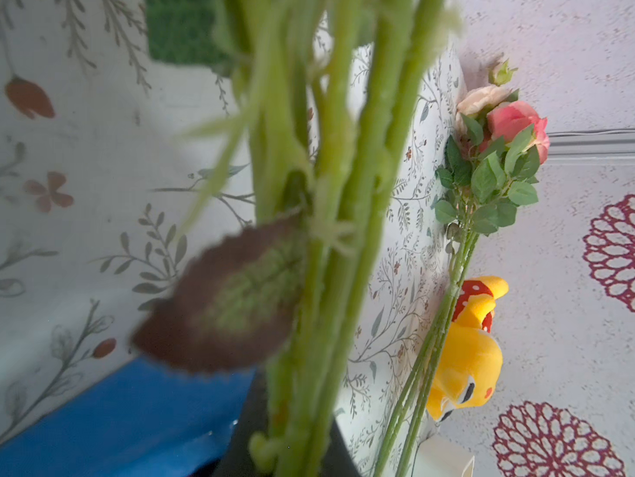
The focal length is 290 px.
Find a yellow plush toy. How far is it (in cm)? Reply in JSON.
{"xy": [471, 356], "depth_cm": 36.5}
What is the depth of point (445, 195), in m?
0.421
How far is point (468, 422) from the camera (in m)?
0.570
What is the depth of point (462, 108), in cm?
42.0
